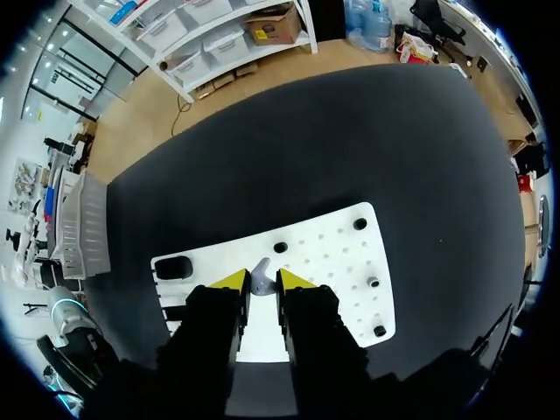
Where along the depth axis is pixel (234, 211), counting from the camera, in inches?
Estimated at 8.2 in.
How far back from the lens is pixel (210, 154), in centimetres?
23.4 cm from the camera.
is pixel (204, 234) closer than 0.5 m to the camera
Yes.
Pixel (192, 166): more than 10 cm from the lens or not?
Yes.
